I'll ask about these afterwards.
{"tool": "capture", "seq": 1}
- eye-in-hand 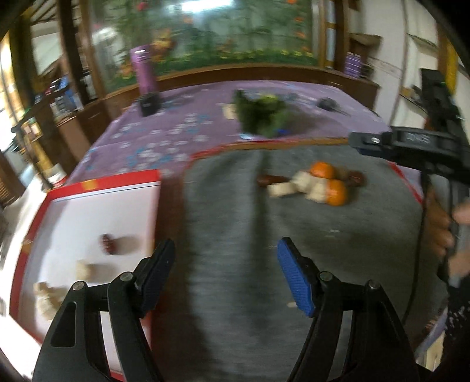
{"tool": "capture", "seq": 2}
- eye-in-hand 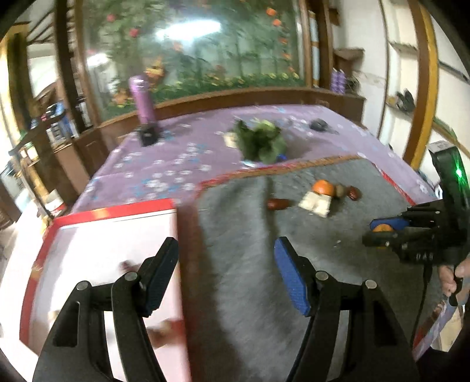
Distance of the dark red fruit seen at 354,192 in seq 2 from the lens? 24.3 cm.
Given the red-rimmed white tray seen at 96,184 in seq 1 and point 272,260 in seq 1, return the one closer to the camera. Point 272,260 in seq 1.
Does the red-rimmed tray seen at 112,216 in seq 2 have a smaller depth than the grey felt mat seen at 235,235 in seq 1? No.
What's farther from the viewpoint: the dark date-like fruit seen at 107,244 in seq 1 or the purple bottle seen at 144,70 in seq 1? The purple bottle.
